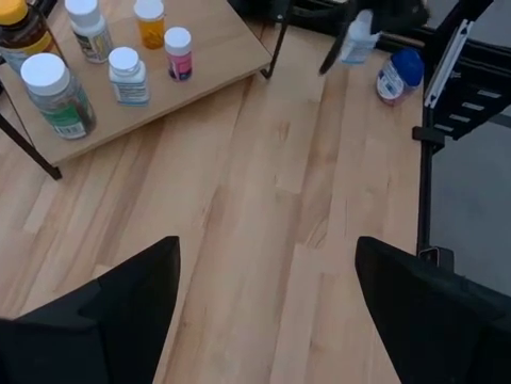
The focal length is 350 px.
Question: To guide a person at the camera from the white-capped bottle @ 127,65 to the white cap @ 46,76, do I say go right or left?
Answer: left

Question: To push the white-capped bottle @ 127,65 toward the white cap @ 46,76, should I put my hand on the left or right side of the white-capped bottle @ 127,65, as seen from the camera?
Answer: right

